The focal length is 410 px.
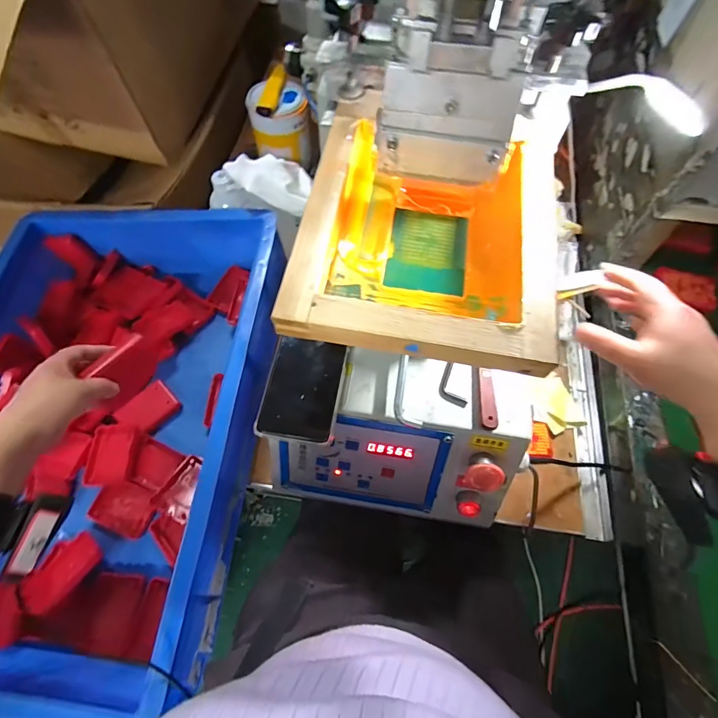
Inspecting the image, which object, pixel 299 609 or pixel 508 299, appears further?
pixel 299 609

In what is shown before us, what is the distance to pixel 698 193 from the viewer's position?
49.4 cm

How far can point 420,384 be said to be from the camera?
1.438ft

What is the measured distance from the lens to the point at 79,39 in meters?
0.523

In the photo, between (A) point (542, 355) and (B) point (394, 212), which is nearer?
(A) point (542, 355)

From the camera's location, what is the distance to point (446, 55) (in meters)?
0.269

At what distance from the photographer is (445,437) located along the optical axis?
420 mm

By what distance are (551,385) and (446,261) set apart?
35.5 cm

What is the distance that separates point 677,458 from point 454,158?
0.287m

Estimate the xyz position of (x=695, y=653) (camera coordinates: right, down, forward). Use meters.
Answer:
(0.338, 0.296, 0.409)

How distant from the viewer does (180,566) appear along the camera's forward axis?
39.9cm

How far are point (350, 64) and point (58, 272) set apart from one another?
2.002 ft

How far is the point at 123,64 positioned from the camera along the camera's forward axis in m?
0.582

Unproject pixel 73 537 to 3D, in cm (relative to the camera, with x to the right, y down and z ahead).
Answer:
(-36.1, 22.6, 51.6)

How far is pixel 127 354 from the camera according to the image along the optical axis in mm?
596

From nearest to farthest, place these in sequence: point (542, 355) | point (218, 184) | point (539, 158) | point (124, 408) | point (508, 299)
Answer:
point (542, 355), point (508, 299), point (539, 158), point (124, 408), point (218, 184)

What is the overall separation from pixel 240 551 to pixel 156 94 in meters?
1.070

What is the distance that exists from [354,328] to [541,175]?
0.220m

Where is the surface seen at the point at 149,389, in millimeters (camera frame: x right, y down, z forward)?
(-305, 44, 592)

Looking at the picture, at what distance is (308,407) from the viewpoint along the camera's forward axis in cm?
41.2

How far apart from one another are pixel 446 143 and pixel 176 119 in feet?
2.041

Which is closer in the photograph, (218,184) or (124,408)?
(124,408)

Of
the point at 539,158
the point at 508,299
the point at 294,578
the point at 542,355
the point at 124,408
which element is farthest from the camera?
the point at 124,408
